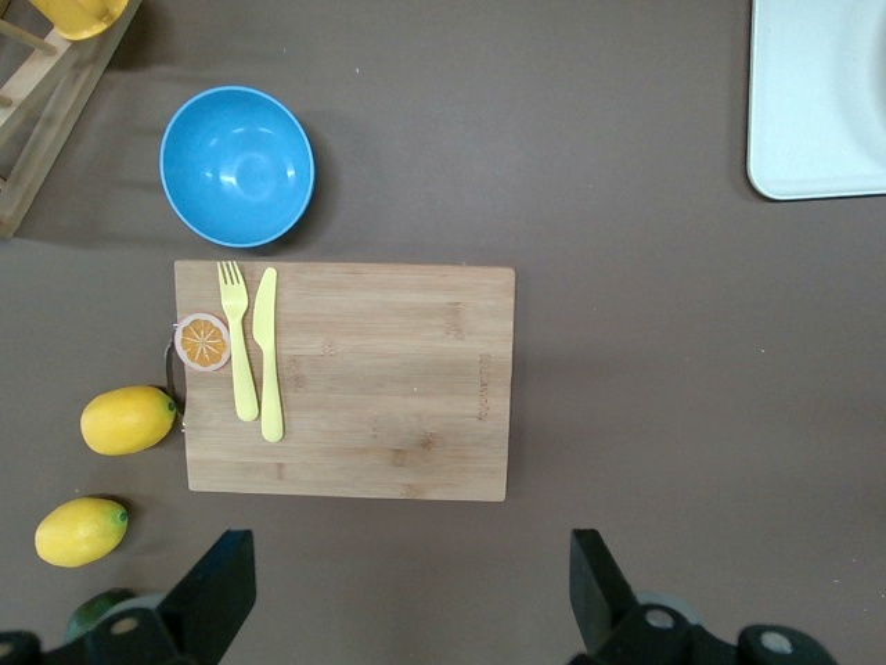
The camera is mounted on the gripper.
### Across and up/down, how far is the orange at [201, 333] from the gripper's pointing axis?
Left 9.1 in / up 1.4 in.

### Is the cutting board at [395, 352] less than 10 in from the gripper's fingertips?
No.

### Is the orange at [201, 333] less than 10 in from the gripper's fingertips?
No.

